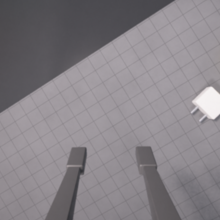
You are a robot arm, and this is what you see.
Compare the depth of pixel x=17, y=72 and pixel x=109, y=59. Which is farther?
Pixel x=17, y=72.

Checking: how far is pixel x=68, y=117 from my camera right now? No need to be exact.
36 cm.

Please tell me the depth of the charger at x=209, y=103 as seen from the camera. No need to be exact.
32 cm.

